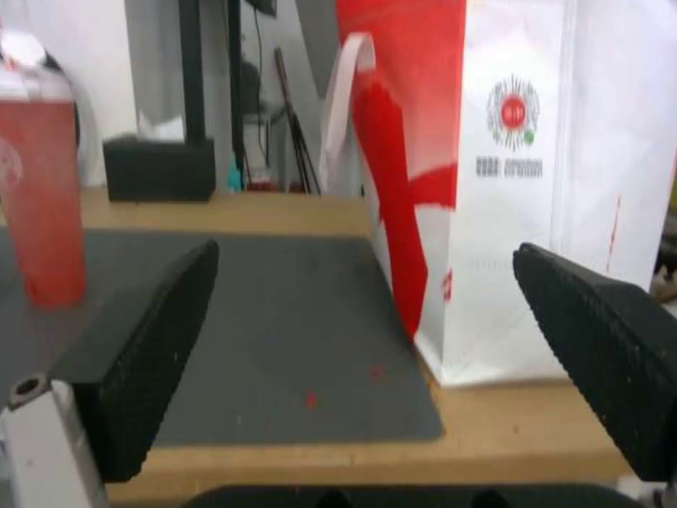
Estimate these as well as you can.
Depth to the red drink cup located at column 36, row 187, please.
Its depth is about 0.360 m.

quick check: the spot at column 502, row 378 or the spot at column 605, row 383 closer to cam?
I'd say the spot at column 605, row 383.

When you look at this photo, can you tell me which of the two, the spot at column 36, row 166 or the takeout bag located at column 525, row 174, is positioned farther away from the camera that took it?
The spot at column 36, row 166 is the more distant one.

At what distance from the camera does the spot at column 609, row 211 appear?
Somewhere near 0.310 m.

